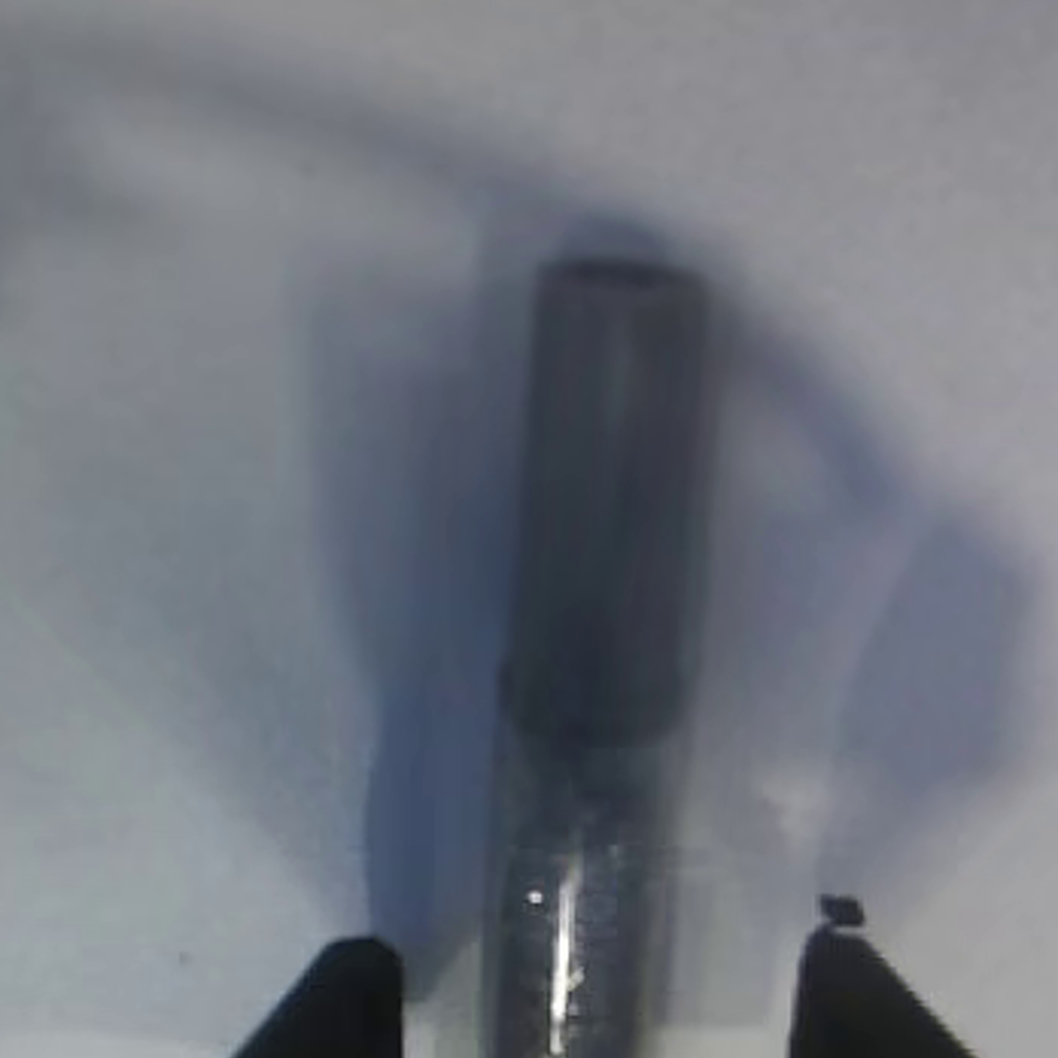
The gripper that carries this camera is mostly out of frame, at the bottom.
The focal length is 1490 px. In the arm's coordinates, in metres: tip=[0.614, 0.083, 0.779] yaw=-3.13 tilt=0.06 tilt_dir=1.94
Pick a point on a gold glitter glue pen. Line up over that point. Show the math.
Gold glitter glue pen: at (618, 366)
Spot straight below the gripper: (598, 1040)
Gap right in the picture ≈ 0.002 m
Gap up in the picture ≈ 0.055 m
Picture right, in the arm's axes = (cos(yaw), sin(yaw)) = (cos(-3.13), sin(-3.13)) = (-1.000, -0.012)
Picture up, in the arm's axes = (-sin(yaw), cos(yaw)) = (0.012, -1.000)
Move = gap right · picture right + gap up · picture up = 0.002 · (-1.000, -0.012) + 0.055 · (0.012, -1.000) = (-0.001, -0.055) m
Target = tip + move = (0.614, 0.083) + (-0.001, -0.055) = (0.613, 0.028) m
Distance to move = √((-0.001)² + (-0.055)²) = 0.055 m
Lined up to begin with (within 0.02 m)? 0.055 ≥ 0.02, so no
